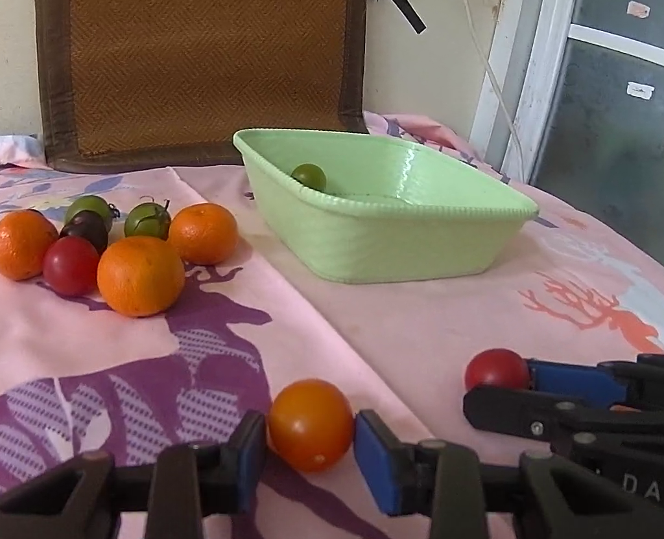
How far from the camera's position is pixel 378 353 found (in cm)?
21.2

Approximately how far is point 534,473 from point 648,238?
60.6cm

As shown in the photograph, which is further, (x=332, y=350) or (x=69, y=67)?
(x=69, y=67)

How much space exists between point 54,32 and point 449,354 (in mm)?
462

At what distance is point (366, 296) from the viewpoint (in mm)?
251

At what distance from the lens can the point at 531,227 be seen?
0.43 m

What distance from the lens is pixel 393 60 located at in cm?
61.5

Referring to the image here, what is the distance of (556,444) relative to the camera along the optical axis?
0.481 feet

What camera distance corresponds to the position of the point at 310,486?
14.2cm

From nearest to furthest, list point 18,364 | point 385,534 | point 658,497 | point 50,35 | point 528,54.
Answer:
point 658,497
point 385,534
point 18,364
point 50,35
point 528,54

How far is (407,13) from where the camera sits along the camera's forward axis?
23.03 inches

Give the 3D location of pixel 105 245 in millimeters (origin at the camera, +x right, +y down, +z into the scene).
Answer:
(-119, -14, 236)

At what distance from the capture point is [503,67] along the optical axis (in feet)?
2.21

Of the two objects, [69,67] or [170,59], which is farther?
[170,59]

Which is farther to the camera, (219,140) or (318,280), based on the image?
(219,140)

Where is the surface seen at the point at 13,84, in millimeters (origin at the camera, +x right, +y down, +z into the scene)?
(-322, -198, 390)

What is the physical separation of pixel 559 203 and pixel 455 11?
12.67 inches

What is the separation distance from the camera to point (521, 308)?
27.6 cm

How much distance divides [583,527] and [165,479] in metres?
0.07

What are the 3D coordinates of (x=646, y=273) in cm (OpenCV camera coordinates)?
(30.1, -0.3, 39.3)

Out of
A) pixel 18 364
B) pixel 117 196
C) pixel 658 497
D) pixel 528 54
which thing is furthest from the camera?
pixel 528 54

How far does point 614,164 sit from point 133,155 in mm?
592

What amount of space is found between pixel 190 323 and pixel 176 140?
13.22 inches
